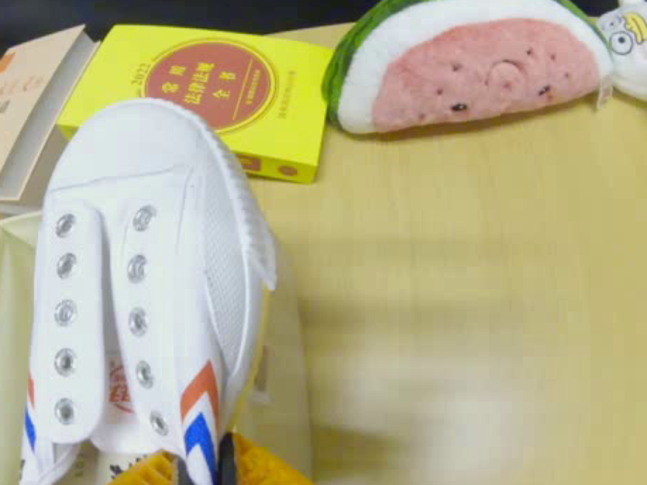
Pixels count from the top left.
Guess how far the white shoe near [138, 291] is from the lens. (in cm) 13.0
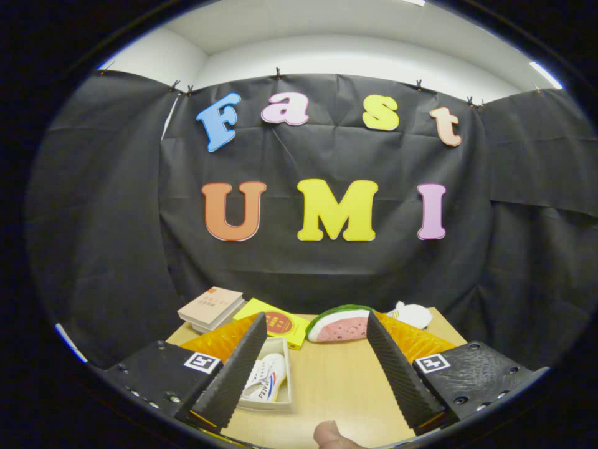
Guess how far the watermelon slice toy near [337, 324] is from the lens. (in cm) 57.5
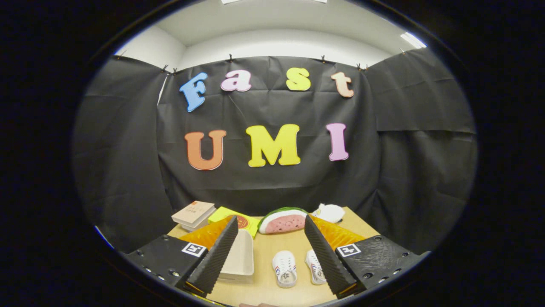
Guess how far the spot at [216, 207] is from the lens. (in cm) 87.2
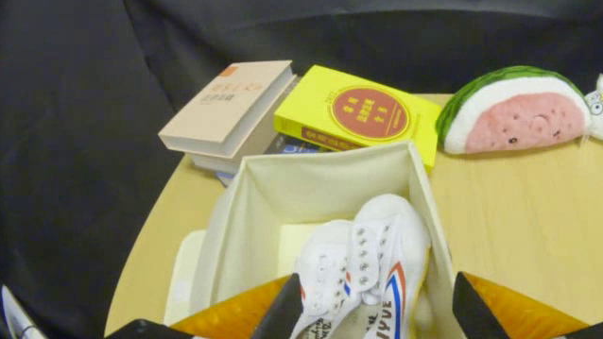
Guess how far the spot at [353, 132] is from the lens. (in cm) 43.3
